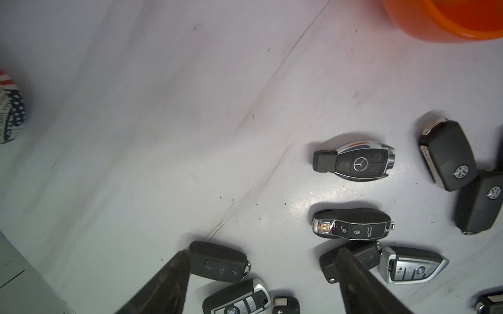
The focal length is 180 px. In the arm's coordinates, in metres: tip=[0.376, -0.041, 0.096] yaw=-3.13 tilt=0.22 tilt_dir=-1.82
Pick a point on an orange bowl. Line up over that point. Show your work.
Orange bowl: pixel (441, 21)
Spot straight below the gripper: (253, 187)
Gap right in the picture ≈ 0.097 m
Gap up in the picture ≈ 0.114 m
Picture right, in the arm's axes = (cos(yaw), sin(yaw)) = (cos(-3.13), sin(-3.13)) = (-1.000, -0.012)
Picture up, in the arm's axes = (-sin(yaw), cos(yaw)) = (0.012, -1.000)
Move = gap right * picture right + gap up * picture up = 0.097 * (-1.000, -0.012) + 0.114 * (0.012, -1.000) = (-0.096, -0.115) m
Goal = tip + move = (0.376, -0.041) + (-0.096, -0.115) = (0.280, -0.156) m
Length of the move = sqrt((-0.096)^2 + (-0.115)^2) = 0.150 m
Lined up already (within 0.02 m)? 0.150 >= 0.02, so no
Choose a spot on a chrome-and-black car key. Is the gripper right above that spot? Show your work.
Chrome-and-black car key: pixel (357, 224)
Spot straight below the gripper: (253, 187)
Gap right in the picture ≈ 0.100 m
Gap up in the picture ≈ -0.031 m
Picture right, in the arm's axes = (cos(yaw), sin(yaw)) = (cos(-3.13), sin(-3.13)) = (-1.000, -0.012)
Picture up, in the arm's axes = (-sin(yaw), cos(yaw)) = (0.012, -1.000)
Move = gap right * picture right + gap up * picture up = 0.100 * (-1.000, -0.012) + (-0.031) * (0.012, -1.000) = (-0.100, 0.030) m
Goal = tip + move = (0.376, -0.041) + (-0.100, 0.030) = (0.276, -0.011) m
Length of the move = sqrt((-0.100)^2 + 0.030^2) = 0.104 m
Lined up (within 0.02 m)? 0.104 >= 0.02, so no
